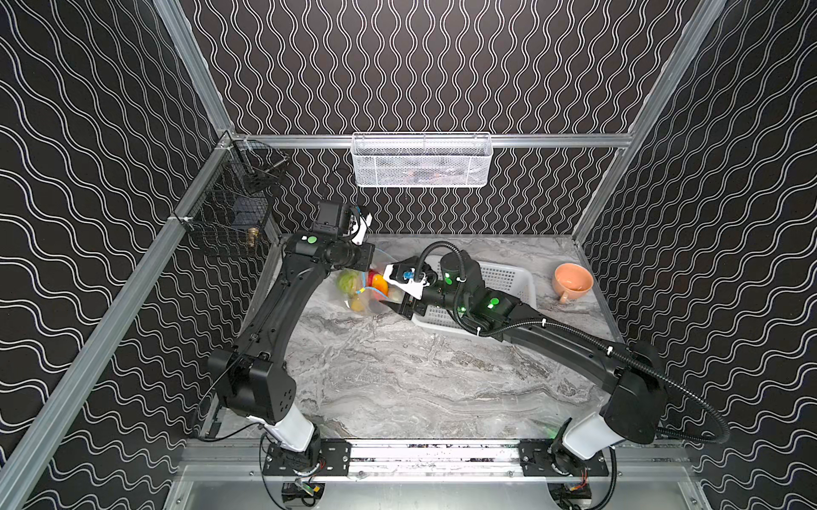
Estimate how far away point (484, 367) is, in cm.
90.9
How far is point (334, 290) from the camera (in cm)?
104.9
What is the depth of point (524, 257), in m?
1.170
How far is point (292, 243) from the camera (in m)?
0.550
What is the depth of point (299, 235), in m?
0.559
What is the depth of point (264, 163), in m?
1.030
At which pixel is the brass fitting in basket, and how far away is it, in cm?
(252, 232), 82.9 cm
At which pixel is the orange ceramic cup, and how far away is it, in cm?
(569, 281), 106.5 cm
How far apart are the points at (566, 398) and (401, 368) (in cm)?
45.0
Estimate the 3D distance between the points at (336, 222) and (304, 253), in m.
0.105
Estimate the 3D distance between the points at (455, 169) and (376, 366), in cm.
63.4
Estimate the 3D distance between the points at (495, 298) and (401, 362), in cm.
44.1
